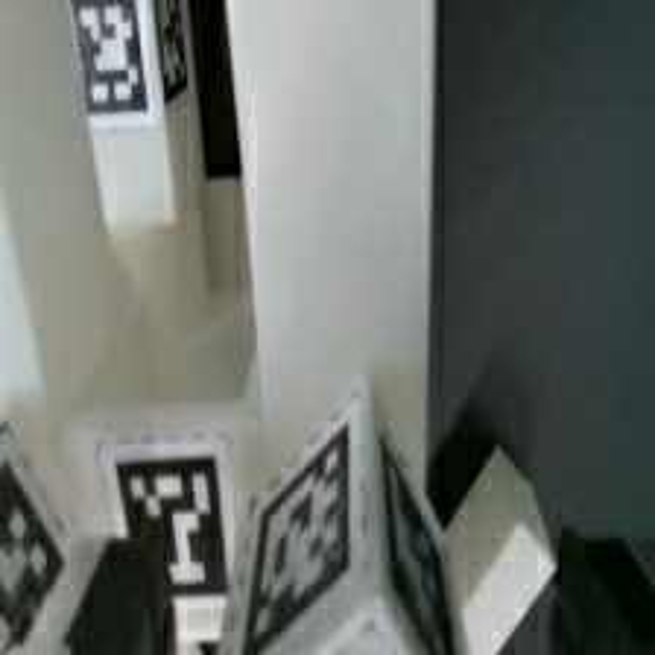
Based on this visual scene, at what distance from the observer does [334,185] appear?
2.84 inches

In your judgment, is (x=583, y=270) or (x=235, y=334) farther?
(x=583, y=270)

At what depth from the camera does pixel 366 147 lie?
7.0 cm

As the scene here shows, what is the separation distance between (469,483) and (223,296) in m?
0.118

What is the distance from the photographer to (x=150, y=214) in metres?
0.149

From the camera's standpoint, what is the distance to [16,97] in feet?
0.254

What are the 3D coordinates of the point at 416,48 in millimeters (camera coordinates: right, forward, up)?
(12, 67, 22)

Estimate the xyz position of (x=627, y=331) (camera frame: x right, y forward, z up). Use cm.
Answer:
(12.1, 18.9, -0.2)

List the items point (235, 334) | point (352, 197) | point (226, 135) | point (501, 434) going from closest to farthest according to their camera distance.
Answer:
point (352, 197)
point (235, 334)
point (226, 135)
point (501, 434)

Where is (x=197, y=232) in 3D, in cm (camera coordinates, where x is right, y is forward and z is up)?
(-4.9, 16.7, 1.8)

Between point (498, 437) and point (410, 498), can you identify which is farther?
point (498, 437)

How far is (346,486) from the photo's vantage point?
0.228 feet

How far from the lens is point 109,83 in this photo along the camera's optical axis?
0.458ft

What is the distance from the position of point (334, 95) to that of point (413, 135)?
0.041 feet

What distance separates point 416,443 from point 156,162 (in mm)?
102

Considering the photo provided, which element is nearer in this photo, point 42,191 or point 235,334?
point 42,191

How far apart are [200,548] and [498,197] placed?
13.4 cm

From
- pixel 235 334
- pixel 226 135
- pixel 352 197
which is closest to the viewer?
pixel 352 197

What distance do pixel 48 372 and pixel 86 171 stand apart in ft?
0.088

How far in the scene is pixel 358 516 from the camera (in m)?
0.064

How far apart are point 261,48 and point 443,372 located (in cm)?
14.5

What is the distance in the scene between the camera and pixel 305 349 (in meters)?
0.079

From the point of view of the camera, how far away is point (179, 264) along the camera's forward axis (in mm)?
157
